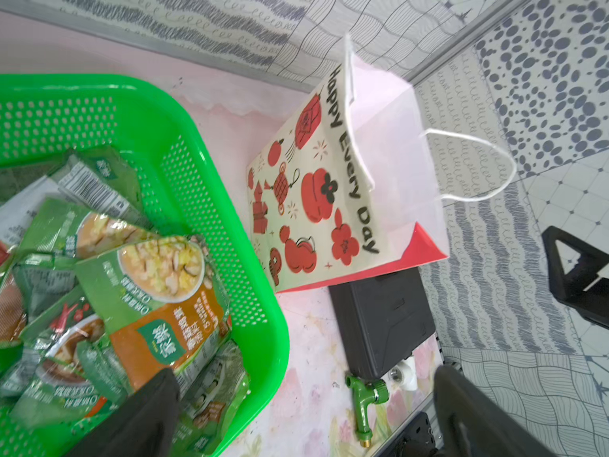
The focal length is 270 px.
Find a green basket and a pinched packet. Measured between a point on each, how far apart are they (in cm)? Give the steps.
Green basket: at (1, 119), depth ≈ 24.5 cm
Pinched packet: at (151, 285), depth ≈ 26.8 cm
Offset in the image plane ≈ 19.4 cm
Depth offset = 26.8 − 24.5 = 2.3 cm
Straight-line distance = √(offset in the image plane² + depth offset²) = √(19.4² + 2.3²) = 19.5 cm
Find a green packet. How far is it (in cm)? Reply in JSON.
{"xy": [212, 401], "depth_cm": 27.3}
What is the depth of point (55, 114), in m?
0.268
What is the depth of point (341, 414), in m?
0.462
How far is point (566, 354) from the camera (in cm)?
55.1
